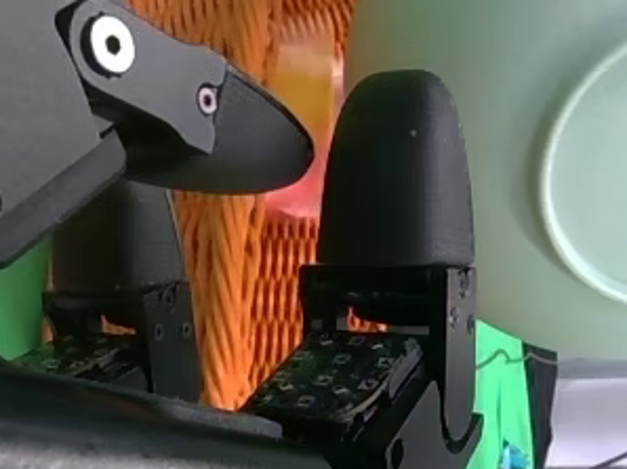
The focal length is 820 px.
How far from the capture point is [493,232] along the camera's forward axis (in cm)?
25.9

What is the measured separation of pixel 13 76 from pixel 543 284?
0.699 ft

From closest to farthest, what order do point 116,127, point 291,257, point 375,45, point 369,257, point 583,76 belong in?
point 116,127 < point 369,257 < point 583,76 < point 375,45 < point 291,257

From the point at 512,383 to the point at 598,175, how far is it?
80.4cm

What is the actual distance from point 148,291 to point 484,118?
0.14m

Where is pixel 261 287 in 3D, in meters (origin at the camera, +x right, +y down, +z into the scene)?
(-0.026, 0.027, 0.415)

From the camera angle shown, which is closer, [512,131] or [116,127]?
[116,127]

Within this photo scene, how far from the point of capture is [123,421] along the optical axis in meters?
0.07

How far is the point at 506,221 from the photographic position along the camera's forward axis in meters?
0.25

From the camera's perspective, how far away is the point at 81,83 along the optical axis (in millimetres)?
88

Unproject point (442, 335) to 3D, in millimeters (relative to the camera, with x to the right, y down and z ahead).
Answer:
(20, 16, 125)

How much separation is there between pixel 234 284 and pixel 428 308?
0.12m

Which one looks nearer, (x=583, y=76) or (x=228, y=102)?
(x=228, y=102)

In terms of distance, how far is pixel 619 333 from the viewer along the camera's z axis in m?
0.27

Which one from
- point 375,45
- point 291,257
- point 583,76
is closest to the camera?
point 583,76

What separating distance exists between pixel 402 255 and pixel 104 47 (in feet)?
0.19

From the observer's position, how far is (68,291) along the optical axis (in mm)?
149

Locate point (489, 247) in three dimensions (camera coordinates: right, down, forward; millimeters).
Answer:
(57, 4, 263)

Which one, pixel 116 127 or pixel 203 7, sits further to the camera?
pixel 203 7

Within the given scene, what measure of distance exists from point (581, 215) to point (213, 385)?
0.12 meters

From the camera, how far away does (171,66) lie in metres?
0.10

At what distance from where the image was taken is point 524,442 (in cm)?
104.2

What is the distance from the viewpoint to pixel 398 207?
131 mm
